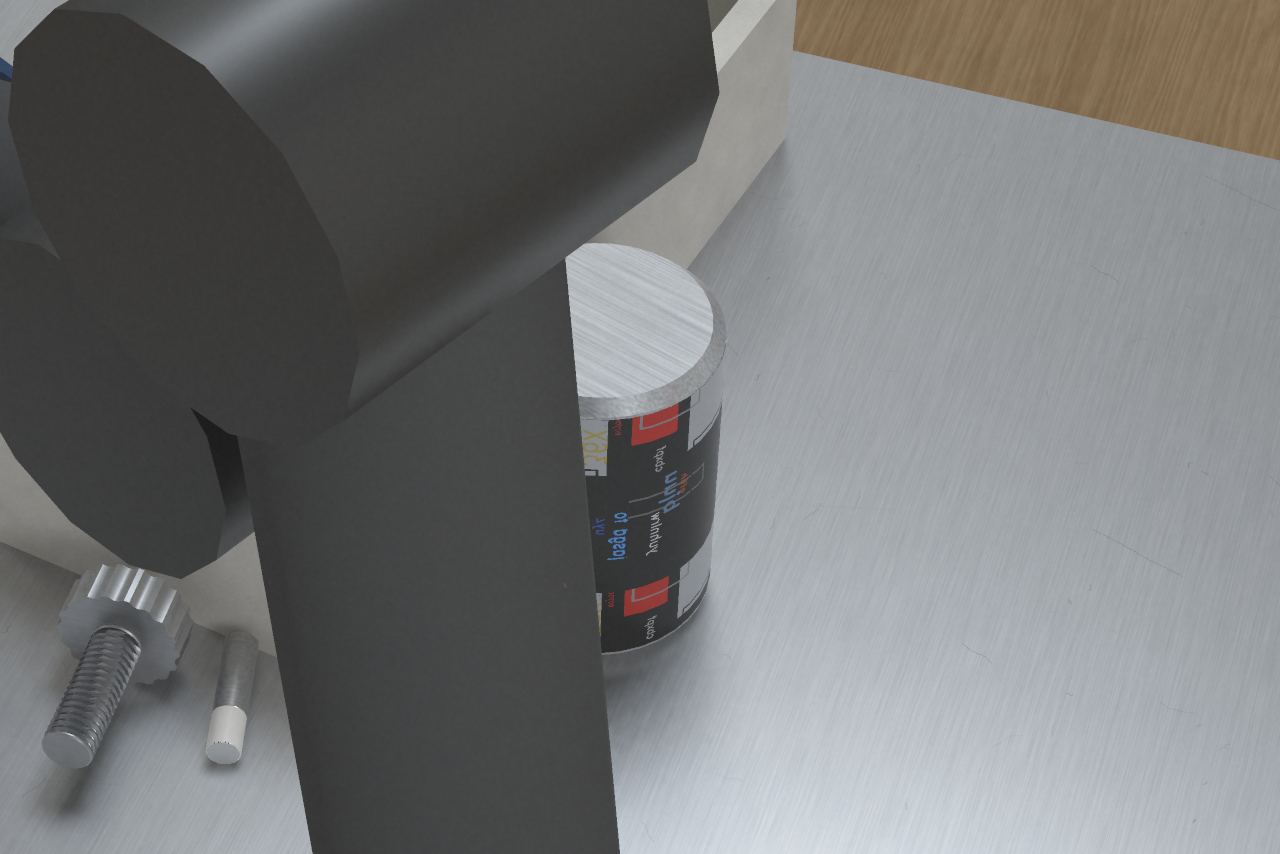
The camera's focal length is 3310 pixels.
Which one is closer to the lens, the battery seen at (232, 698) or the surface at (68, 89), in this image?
the surface at (68, 89)

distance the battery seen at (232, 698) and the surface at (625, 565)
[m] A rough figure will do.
0.12 m

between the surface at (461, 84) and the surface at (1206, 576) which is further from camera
the surface at (1206, 576)

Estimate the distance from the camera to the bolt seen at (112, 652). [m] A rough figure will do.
0.98 m

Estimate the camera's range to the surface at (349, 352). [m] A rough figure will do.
0.44 m

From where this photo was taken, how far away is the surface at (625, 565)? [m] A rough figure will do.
0.98 m

